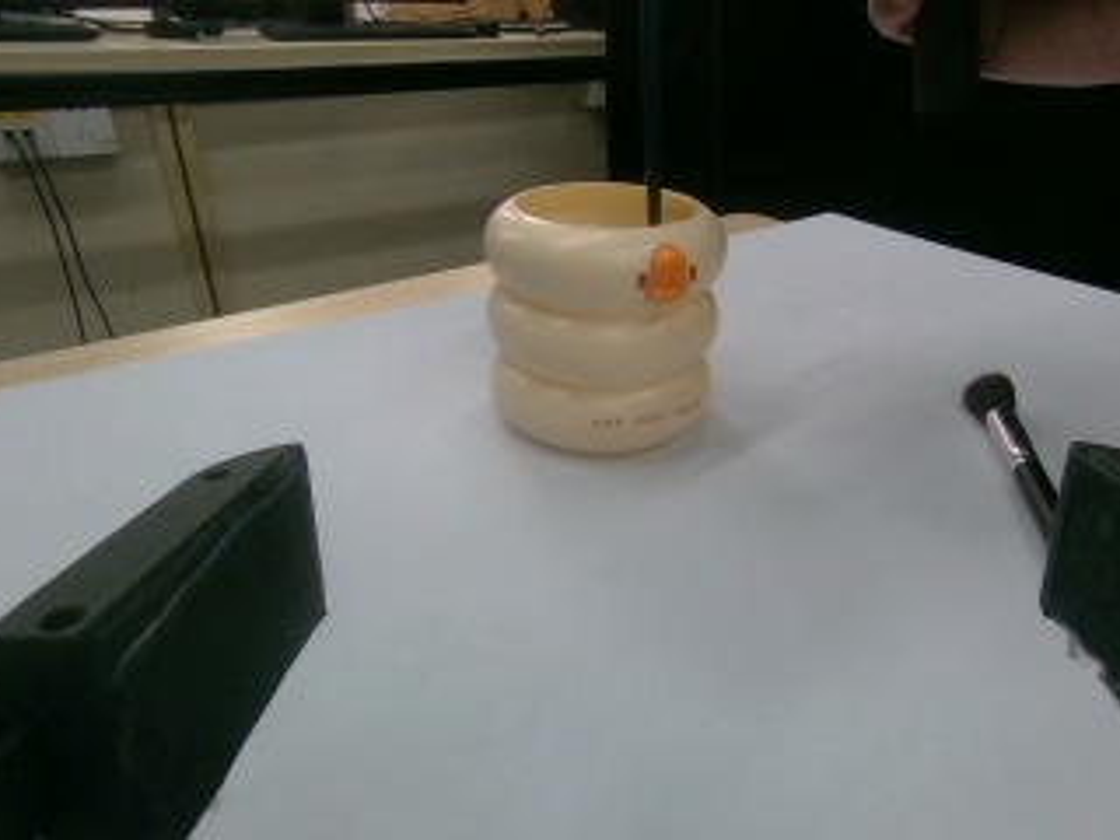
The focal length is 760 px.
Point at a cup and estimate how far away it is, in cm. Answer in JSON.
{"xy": [603, 313], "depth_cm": 29.5}
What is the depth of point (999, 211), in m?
1.06
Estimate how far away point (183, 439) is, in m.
0.33
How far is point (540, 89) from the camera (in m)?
1.75
